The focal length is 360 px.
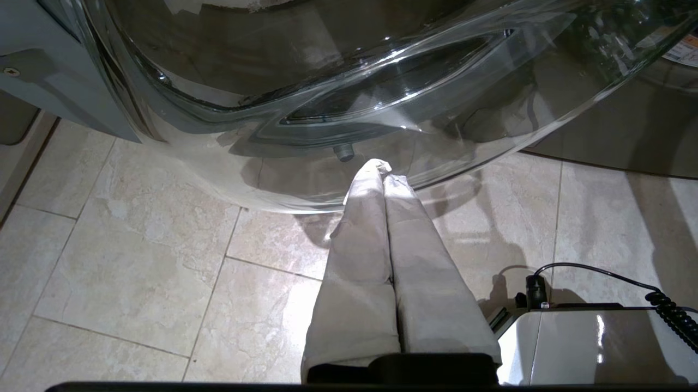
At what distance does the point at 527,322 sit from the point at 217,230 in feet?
1.960

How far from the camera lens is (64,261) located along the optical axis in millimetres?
739

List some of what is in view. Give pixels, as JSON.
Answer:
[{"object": "open door", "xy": [349, 98]}]

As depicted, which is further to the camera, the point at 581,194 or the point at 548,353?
the point at 581,194

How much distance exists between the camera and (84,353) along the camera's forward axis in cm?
68.9

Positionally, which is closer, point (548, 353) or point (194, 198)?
point (548, 353)

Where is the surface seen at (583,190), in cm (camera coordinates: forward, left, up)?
(77.6, -51.1, 2.5)

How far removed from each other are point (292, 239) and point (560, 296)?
55.8cm

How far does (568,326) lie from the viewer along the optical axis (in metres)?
0.463

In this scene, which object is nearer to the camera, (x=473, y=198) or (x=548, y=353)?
(x=548, y=353)

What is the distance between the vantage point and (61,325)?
2.309 ft

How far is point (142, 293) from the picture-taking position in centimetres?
71.9

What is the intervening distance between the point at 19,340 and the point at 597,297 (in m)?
1.153

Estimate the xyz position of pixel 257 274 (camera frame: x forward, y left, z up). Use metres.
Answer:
(0.728, 0.189, -0.148)

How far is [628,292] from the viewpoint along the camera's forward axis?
71.5cm

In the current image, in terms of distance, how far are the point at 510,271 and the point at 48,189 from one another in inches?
39.87

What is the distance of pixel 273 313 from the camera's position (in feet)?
2.317

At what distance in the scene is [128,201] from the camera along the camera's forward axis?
77.3 cm
